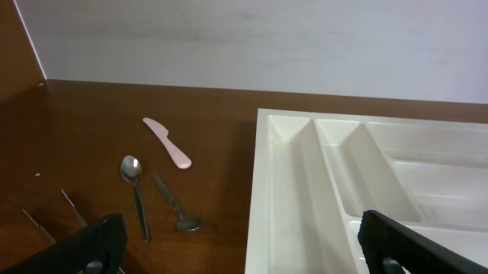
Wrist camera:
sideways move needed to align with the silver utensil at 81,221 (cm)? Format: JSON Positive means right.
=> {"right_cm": -19.0}
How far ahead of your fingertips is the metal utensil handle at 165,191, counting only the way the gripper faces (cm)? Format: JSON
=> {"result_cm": 19.4}
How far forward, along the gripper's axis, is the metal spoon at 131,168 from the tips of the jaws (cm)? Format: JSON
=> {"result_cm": 22.2}
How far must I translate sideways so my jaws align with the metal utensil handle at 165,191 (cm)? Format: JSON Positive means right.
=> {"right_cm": -10.7}
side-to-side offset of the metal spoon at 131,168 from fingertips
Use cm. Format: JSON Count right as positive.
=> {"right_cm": -16.0}
